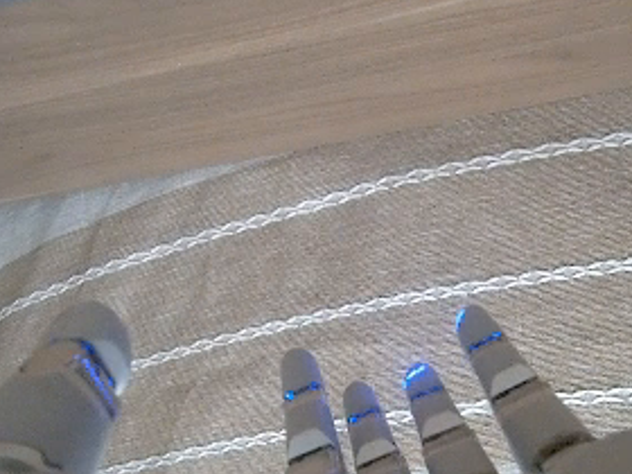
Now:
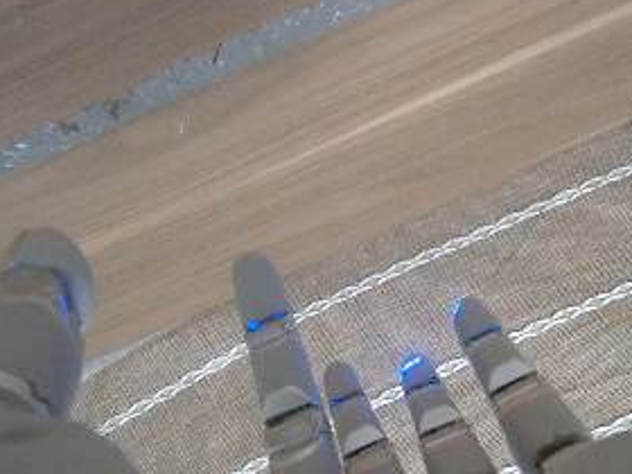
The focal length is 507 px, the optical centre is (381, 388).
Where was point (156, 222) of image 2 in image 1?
[281, 43]
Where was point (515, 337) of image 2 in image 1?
[614, 265]
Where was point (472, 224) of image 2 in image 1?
[610, 126]
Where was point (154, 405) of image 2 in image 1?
[247, 227]
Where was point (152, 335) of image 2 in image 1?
[257, 157]
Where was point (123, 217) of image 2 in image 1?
[250, 31]
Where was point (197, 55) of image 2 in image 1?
out of view
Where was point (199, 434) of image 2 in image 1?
[282, 268]
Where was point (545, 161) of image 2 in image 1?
out of view
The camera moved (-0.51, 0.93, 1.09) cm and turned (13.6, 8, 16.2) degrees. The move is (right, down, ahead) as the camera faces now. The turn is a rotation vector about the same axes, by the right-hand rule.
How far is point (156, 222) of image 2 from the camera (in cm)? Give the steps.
In image 1: (281, 43)
Lens distortion: small, but non-square pixels can throw off triangulation
Depth by eye ≈ 34.9 cm
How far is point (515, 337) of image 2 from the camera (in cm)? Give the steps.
In image 1: (614, 265)
Lens distortion: small, but non-square pixels can throw off triangulation
Depth by eye ≈ 46.7 cm
